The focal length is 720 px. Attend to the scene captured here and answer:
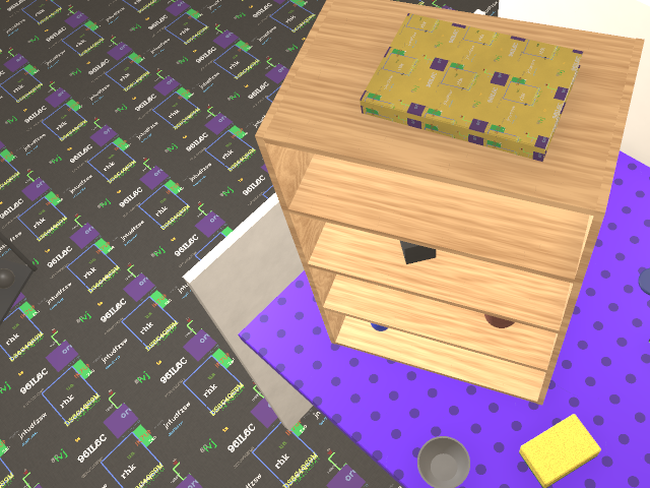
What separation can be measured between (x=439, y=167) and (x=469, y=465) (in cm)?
60.0

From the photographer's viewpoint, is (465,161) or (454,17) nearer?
(465,161)

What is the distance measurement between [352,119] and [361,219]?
155 mm

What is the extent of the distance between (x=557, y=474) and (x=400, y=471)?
0.26 meters

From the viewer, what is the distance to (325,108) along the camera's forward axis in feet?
2.77

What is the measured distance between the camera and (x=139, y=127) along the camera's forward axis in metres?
2.73

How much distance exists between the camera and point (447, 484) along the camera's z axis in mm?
1180

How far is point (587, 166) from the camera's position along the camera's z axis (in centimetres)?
74.9

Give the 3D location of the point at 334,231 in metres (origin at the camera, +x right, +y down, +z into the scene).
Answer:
(0.015, -0.020, 1.111)

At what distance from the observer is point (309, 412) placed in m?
2.06

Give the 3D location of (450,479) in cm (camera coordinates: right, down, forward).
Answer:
(20.8, 39.0, 118.9)

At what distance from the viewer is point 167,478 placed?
202.9 cm

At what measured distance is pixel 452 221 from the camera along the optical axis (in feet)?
3.00

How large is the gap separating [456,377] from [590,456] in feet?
0.84

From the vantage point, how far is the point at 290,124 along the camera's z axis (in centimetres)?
84.0

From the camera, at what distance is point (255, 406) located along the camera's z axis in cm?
209.7

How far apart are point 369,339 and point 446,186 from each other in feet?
1.55

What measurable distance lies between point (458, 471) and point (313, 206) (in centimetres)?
54.1

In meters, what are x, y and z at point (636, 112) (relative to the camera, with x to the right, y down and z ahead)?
(0.598, -0.253, 1.363)
